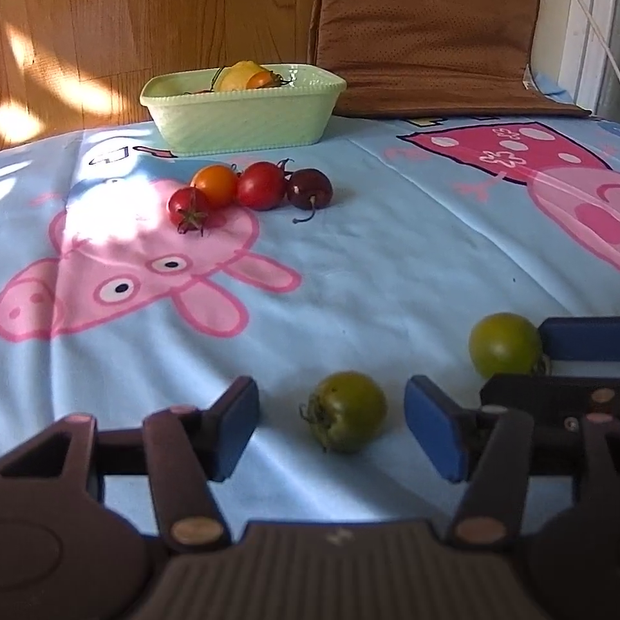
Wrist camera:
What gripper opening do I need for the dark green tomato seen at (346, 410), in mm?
27

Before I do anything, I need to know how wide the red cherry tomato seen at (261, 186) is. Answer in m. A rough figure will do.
0.03

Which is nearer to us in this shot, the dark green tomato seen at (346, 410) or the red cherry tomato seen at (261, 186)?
dark green tomato

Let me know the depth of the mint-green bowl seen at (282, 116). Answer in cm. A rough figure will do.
37

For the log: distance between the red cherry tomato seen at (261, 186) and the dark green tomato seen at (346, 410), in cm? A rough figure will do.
17

